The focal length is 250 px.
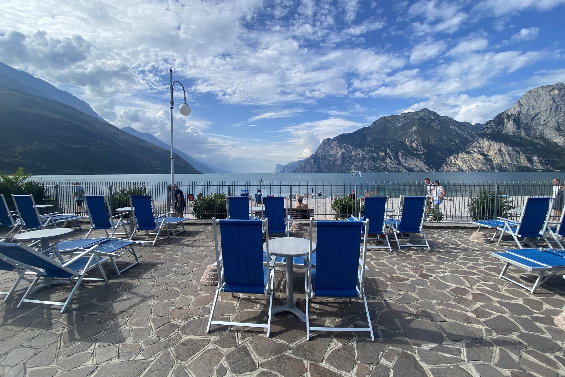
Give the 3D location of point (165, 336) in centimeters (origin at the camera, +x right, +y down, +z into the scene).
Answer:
(-120, 152, 252)

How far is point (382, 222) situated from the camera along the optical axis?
554 cm

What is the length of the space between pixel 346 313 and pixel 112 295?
319cm

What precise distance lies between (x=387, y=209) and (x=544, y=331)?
13.3 feet

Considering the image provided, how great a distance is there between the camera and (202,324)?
107 inches

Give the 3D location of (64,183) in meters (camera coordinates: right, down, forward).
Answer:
(-10.11, -0.21, 11.36)

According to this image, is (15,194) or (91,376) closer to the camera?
(91,376)

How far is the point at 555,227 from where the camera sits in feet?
19.5

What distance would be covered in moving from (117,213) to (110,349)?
828cm

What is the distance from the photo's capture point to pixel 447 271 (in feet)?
14.0

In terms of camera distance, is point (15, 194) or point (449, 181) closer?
point (15, 194)

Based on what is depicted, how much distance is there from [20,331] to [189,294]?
1.72m

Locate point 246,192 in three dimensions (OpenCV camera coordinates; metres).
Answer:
(-2.32, 0.24, 15.79)

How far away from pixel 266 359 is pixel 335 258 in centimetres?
112

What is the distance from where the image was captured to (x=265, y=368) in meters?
2.11

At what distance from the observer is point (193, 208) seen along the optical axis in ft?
32.3

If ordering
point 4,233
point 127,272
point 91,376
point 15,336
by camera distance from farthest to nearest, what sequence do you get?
point 4,233 > point 127,272 > point 15,336 > point 91,376

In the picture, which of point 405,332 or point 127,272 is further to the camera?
point 127,272

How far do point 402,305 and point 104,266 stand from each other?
16.7ft

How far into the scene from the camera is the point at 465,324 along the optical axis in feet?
8.89

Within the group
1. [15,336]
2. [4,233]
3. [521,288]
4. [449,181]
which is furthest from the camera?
[449,181]

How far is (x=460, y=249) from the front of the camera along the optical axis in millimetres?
5516

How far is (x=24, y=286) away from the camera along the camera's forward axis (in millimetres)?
3719
